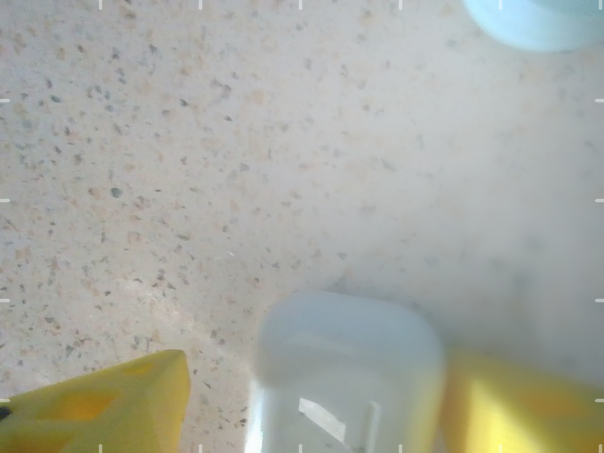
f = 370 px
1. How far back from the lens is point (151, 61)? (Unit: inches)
3.8 inches.
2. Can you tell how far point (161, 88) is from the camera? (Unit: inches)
3.8 inches.
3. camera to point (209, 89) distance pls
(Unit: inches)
3.7 inches.
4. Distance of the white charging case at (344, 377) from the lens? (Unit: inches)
2.9 inches.
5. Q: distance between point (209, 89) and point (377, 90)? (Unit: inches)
1.7 inches.
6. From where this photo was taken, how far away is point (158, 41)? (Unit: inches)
3.8 inches.
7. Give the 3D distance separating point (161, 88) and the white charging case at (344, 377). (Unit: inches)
3.3 inches.
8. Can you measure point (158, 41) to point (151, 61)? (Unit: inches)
0.2 inches.
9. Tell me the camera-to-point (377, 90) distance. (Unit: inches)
3.3 inches.
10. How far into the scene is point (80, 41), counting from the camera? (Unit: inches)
3.9 inches.
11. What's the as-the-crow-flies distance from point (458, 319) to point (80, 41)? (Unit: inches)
4.9 inches.
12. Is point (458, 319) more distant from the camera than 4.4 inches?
No.
